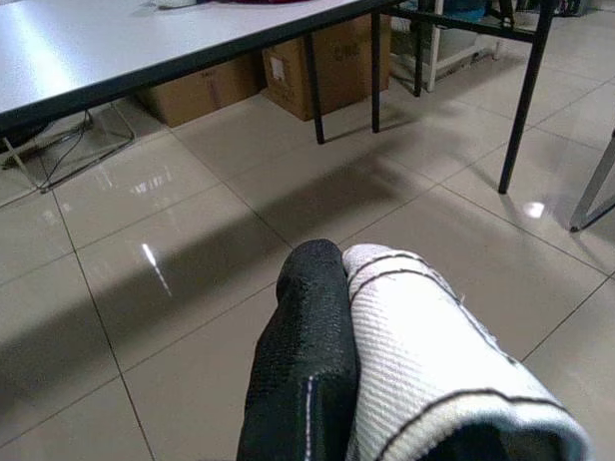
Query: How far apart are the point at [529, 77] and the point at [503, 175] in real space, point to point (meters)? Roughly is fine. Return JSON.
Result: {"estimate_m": 0.30}
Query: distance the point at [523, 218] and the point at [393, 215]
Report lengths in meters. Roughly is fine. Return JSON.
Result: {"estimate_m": 0.37}
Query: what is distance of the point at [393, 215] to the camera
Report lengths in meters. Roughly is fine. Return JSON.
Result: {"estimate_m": 1.23}
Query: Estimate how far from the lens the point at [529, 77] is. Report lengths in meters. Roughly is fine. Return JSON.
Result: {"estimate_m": 1.03}
